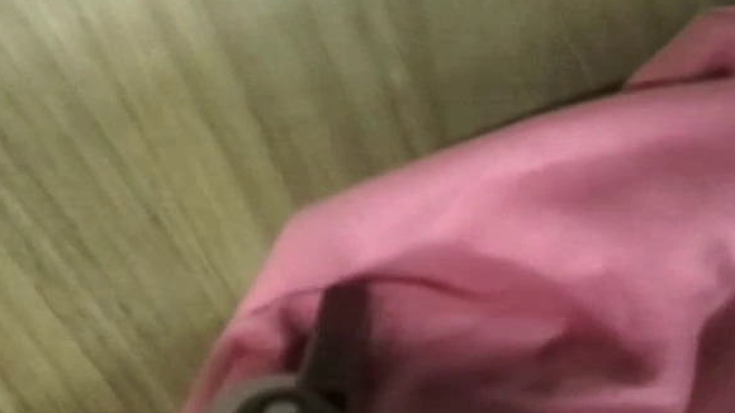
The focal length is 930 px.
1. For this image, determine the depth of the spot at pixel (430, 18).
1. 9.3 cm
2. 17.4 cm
2
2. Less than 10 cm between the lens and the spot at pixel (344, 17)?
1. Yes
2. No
2
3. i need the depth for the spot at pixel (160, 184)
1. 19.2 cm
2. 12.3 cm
1
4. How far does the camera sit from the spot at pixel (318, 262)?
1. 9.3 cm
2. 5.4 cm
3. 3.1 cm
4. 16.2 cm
4
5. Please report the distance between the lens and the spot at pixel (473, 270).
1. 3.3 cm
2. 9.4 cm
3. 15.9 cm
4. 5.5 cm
3
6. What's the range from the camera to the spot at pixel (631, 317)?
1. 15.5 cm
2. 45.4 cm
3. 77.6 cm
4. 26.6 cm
1
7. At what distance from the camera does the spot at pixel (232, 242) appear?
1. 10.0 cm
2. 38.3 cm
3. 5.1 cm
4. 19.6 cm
4
